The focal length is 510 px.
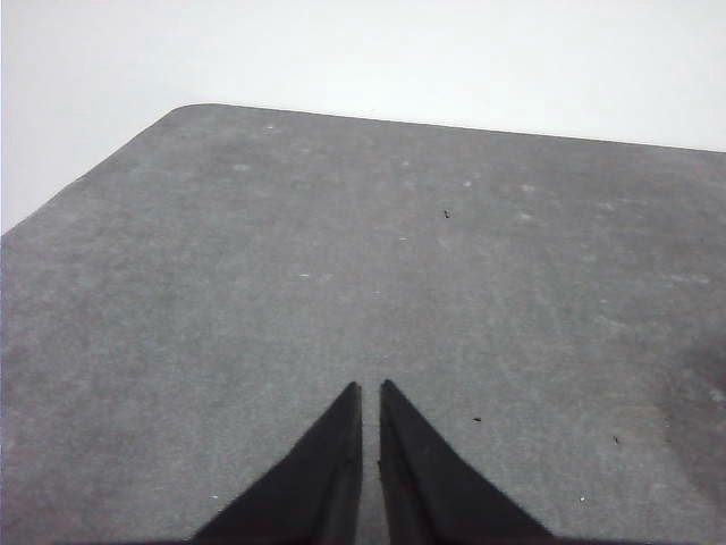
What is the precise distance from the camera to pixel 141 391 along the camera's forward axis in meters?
0.275

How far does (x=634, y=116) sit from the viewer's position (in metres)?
0.703

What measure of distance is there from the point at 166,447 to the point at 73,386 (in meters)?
0.069

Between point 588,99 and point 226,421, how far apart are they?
642 millimetres

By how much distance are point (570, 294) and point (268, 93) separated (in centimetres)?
50.0

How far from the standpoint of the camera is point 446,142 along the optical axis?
656mm

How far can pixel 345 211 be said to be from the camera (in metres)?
0.471

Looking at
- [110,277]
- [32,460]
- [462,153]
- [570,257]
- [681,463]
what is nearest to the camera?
[32,460]

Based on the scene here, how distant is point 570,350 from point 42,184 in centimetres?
77.6

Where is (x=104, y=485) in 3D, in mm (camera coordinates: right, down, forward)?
(-117, 93, 227)

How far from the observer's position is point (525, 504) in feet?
0.772

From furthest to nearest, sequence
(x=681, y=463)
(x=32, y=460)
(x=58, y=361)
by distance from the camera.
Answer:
(x=58, y=361) > (x=681, y=463) > (x=32, y=460)

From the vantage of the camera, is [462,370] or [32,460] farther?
[462,370]

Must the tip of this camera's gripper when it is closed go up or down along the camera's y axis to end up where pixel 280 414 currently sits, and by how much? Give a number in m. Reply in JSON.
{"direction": "down", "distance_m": 0.044}

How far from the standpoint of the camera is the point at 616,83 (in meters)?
0.680

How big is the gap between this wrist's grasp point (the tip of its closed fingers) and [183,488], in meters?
0.151

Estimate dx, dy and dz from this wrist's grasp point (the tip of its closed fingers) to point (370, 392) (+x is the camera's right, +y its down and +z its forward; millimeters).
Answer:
(-2, 37, 163)

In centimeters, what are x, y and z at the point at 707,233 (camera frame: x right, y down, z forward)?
(31.8, -3.8, 49.1)

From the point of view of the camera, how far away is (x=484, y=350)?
324 millimetres

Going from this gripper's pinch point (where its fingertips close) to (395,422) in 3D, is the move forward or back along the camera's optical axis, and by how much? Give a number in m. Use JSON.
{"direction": "back", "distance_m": 0.024}

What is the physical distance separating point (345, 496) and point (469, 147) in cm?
60.3

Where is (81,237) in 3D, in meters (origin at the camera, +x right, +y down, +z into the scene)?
(-0.223, -0.027, 0.397)

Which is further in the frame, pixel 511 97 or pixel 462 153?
pixel 511 97

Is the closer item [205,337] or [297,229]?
[205,337]

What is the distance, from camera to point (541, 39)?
65.2cm

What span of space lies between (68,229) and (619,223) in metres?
0.484

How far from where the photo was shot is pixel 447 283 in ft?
1.263
